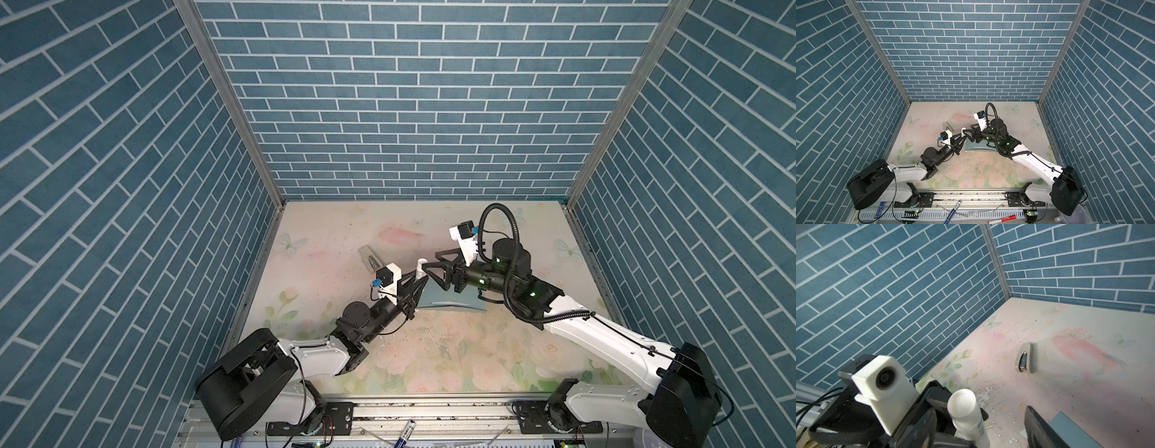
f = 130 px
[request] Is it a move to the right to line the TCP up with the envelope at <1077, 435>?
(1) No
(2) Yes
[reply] (2)
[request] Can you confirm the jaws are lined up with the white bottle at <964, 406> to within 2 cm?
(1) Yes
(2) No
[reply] (1)
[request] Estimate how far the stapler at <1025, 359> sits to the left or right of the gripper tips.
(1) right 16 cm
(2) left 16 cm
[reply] (1)
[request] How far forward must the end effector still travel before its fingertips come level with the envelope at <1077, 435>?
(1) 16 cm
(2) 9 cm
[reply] (2)
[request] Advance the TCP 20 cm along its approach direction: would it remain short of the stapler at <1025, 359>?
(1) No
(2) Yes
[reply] (2)
